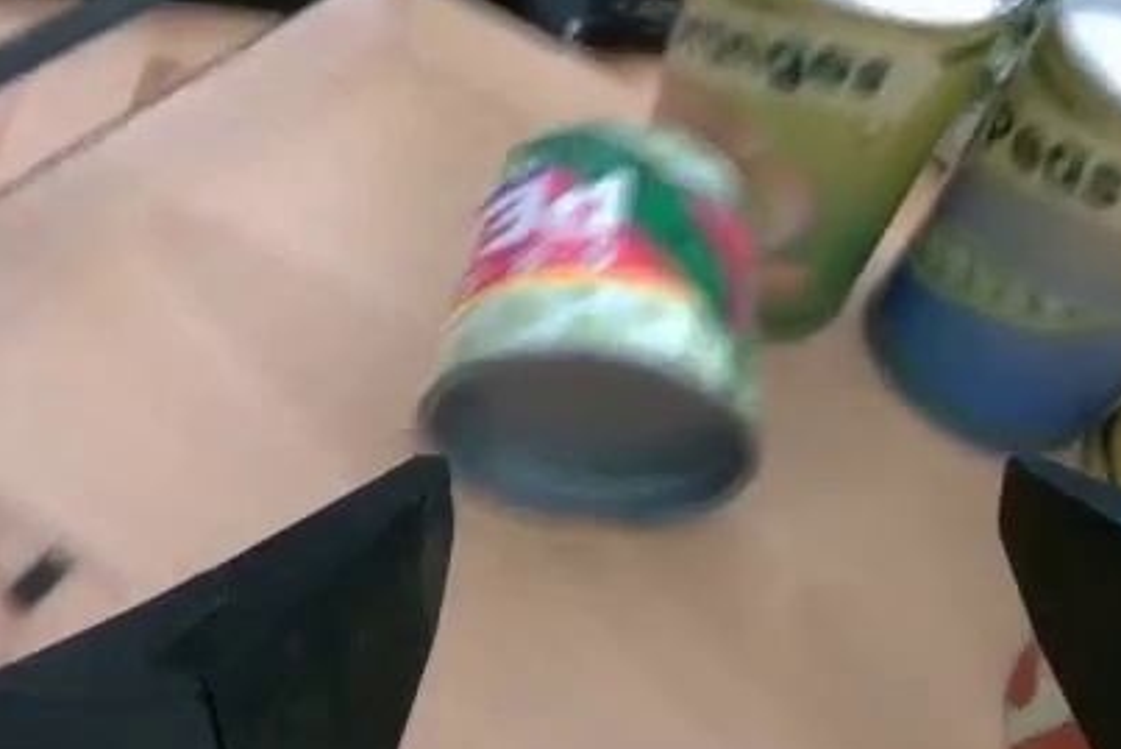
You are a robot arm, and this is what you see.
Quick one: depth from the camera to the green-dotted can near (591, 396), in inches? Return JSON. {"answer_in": 6.6}
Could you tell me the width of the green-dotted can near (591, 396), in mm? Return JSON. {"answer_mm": 54}
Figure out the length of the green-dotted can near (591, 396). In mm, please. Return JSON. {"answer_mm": 81}
